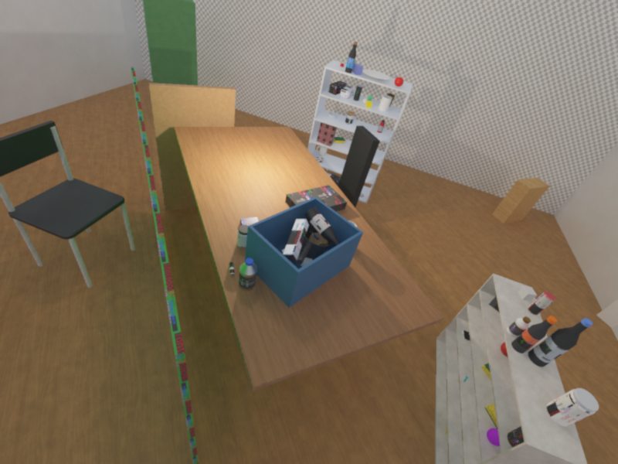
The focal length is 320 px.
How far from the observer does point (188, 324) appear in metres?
1.972

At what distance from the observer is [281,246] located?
60.47 inches

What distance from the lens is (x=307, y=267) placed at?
1.179m

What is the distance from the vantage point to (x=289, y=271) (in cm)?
118.1

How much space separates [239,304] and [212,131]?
1498mm

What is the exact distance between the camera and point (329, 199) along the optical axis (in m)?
1.824

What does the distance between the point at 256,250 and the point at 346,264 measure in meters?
0.439

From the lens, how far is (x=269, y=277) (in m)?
1.302

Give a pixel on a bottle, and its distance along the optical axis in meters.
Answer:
(247, 275), 1.240 meters

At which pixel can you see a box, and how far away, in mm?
[296, 240], 1287 mm

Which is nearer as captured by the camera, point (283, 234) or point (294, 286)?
point (294, 286)

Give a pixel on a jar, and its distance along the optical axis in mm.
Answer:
(242,236), 1427 mm

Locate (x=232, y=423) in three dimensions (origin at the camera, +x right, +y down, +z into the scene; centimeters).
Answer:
(-39.1, 98.1, 162.2)

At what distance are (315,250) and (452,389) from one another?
1238mm

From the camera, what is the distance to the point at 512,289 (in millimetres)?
1723

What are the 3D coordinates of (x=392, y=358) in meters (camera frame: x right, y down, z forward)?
(0.550, 0.830, 2.075)

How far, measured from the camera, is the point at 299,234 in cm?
130.4

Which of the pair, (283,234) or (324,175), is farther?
(324,175)

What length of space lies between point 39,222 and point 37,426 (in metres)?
1.025

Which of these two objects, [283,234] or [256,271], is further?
[283,234]
